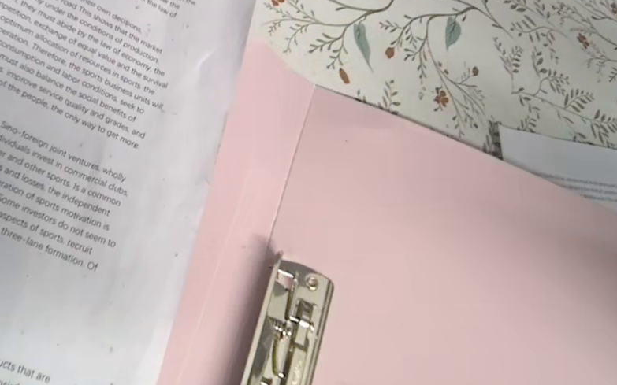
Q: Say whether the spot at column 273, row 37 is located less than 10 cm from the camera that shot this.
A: No.
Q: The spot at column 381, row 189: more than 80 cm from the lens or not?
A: No.
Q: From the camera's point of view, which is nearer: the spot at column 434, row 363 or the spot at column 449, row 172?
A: Closer: the spot at column 434, row 363
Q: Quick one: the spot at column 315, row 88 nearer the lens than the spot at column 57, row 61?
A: No.
